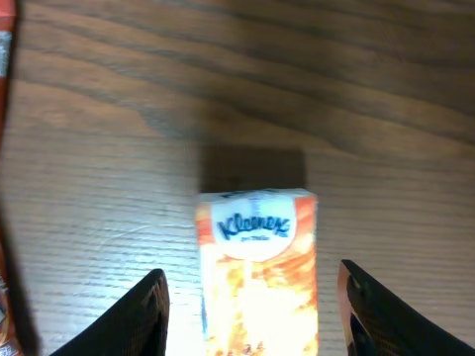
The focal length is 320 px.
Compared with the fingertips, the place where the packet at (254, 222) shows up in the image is higher.
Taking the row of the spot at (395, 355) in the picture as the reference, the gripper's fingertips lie above it.
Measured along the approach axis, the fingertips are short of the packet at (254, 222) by 3.3 centimeters.
